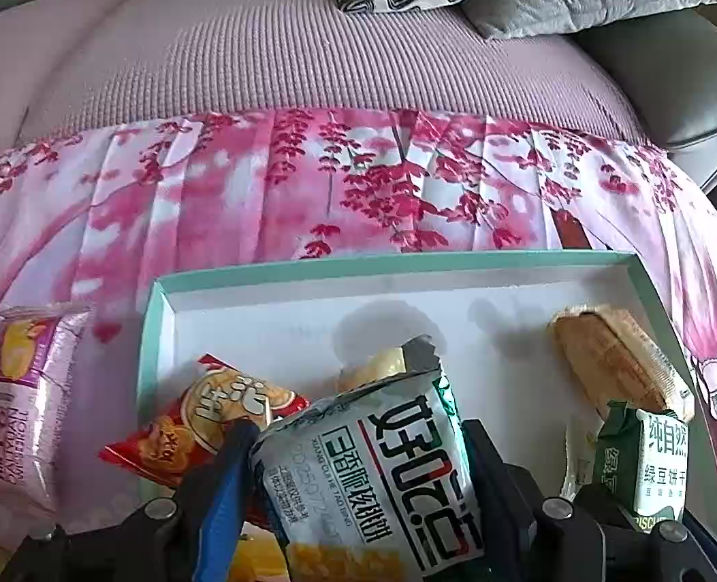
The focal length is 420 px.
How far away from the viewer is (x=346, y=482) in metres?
0.089

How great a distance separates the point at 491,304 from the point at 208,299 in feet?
0.503

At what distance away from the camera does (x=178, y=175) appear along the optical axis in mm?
254

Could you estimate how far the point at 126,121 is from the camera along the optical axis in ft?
0.971

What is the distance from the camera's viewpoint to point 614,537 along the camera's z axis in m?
0.065

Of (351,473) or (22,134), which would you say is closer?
(351,473)

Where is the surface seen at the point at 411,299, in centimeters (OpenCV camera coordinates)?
(2.9, 0.5, 22.4)

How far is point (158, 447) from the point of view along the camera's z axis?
0.398 feet

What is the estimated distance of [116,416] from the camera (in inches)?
6.73

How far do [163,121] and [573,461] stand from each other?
14.24 inches

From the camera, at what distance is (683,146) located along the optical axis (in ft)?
1.293

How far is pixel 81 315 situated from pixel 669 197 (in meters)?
0.490

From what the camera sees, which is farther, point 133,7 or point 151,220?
point 133,7

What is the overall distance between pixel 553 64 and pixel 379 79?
243 mm

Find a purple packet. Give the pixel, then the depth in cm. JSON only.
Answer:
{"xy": [22, 412], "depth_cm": 13.5}

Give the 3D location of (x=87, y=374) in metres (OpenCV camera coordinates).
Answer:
(-0.139, 0.040, 0.178)

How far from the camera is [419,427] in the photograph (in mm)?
91

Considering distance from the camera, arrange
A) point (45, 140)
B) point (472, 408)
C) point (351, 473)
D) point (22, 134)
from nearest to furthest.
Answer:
point (351, 473)
point (472, 408)
point (45, 140)
point (22, 134)

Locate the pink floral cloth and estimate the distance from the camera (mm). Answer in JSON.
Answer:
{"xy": [288, 181], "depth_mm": 261}
